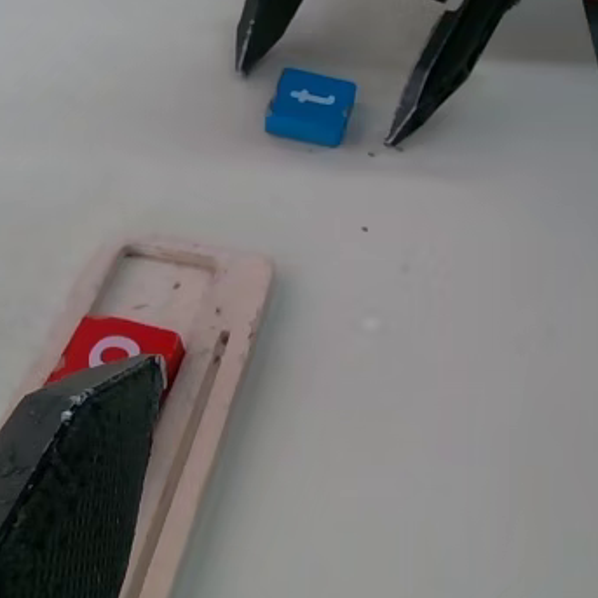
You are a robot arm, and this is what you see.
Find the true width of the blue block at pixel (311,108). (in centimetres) About 3.0cm
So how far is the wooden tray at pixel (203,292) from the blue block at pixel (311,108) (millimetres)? About 89mm
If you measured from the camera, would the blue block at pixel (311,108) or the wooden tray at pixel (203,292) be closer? The wooden tray
